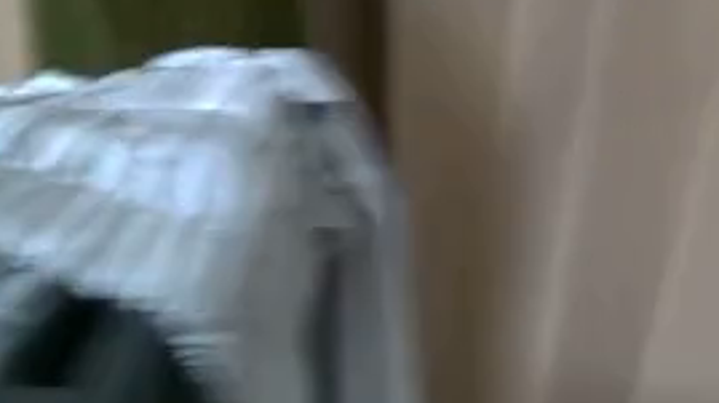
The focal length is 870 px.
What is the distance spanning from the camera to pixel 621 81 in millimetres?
709

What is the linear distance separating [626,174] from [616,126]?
0.172ft

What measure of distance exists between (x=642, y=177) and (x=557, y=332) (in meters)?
0.233

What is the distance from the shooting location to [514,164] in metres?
0.806

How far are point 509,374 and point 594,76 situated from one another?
16.07 inches

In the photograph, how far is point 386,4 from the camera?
75.6 cm

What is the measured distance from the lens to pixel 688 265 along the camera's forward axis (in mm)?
791

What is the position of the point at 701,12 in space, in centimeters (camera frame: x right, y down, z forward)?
(26.8, -14.9, 64.4)

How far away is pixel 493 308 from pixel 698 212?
26.5 cm

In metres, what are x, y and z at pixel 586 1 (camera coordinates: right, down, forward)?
(0.183, -0.162, 0.678)

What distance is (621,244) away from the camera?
0.813 m

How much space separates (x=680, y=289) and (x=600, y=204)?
0.396 ft

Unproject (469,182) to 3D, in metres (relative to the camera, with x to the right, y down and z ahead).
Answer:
(0.107, -0.018, 0.838)

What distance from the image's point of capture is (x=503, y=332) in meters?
0.951

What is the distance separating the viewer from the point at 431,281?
3.104ft

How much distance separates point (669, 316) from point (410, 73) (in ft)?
1.160

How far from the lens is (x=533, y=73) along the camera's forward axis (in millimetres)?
740

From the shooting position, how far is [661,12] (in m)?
0.657
